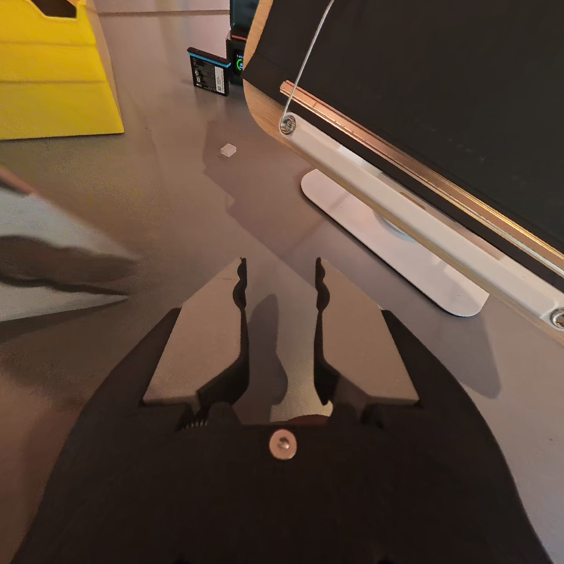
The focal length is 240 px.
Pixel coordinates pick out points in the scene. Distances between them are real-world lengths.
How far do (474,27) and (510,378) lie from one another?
0.242 meters

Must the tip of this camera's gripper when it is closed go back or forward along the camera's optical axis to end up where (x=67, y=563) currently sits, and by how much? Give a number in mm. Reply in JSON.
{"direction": "back", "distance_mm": 117}

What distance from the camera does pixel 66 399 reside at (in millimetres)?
144

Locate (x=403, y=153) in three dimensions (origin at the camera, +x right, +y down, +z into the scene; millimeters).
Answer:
(74, -79, 145)

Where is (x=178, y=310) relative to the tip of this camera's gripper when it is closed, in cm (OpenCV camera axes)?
(-4.0, 2.5, -6.1)

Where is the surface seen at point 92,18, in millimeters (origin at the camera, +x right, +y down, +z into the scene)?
(-178, -247, 222)

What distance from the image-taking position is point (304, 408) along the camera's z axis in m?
0.162

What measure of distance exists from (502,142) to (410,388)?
5.61 inches

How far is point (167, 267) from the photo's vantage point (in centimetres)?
19.7

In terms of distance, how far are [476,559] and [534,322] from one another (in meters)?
0.158

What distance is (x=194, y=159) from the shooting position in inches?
10.53

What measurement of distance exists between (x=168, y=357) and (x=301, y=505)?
0.171ft

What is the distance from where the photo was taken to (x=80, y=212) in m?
0.209

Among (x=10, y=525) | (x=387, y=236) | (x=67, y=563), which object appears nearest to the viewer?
(x=67, y=563)

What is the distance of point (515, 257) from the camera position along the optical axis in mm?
130

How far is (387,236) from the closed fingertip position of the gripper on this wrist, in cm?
15.3

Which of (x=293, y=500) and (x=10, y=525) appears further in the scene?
(x=10, y=525)

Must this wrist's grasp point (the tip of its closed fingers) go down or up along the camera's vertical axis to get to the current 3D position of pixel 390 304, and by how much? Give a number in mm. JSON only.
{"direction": "down", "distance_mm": 34}

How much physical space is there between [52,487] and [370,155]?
0.191 meters

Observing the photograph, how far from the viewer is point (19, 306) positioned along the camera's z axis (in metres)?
0.135

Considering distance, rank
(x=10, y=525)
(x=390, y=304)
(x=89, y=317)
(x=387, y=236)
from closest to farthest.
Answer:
1. (x=10, y=525)
2. (x=89, y=317)
3. (x=390, y=304)
4. (x=387, y=236)

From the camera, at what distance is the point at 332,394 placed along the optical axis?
0.238 feet

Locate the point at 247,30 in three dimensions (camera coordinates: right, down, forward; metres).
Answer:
(-0.050, -0.363, 0.341)

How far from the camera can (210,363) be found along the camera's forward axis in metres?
0.071

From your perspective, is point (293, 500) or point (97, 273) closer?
point (293, 500)

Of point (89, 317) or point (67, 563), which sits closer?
point (67, 563)

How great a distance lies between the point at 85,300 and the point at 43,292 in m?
0.021
